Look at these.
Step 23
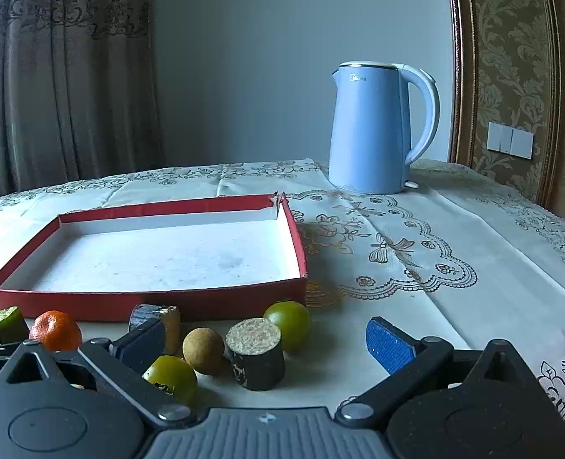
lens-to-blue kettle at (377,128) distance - 48.8 cm
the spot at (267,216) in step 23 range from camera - 39.8 cm
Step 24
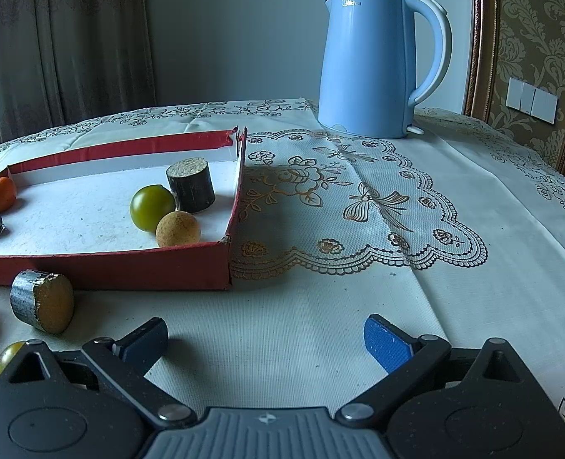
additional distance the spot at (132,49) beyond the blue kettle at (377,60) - 67.5 cm
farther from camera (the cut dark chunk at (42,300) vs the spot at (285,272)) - The spot at (285,272)
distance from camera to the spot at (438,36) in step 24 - 32.1 cm
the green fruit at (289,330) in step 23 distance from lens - 19.8 cm
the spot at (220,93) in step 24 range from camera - 114.6 cm
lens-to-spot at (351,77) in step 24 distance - 39.6 cm
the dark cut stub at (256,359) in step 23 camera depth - 16.6 cm
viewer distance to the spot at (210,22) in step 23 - 107.9 cm
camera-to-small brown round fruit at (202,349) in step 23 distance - 17.7 cm
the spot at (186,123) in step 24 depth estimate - 45.8 cm
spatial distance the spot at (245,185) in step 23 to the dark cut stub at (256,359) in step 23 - 41.6 cm
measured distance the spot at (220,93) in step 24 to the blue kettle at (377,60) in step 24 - 91.4 cm
